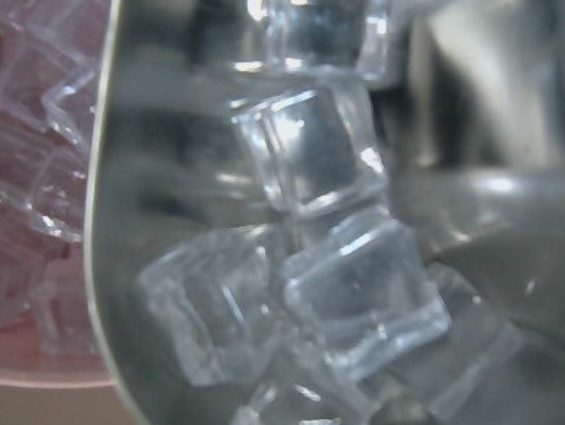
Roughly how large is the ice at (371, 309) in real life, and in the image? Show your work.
True span ≈ 2.6 cm
Edge pixels: (329, 234), (398, 356)
Span in the image = sqrt((398 - 329)^2 + (356 - 234)^2) = 140 px
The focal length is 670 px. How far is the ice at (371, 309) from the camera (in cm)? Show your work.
Distance from the camera = focal length * true span / span in the image = 670 * 2.6 / 140 = 12.4 cm
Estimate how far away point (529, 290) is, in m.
0.128
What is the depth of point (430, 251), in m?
0.133
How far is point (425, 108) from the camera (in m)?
0.135
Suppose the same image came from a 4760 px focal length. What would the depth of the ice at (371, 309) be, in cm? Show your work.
Distance from the camera = focal length * true span / span in the image = 4760 * 2.6 / 140 = 88.4 cm
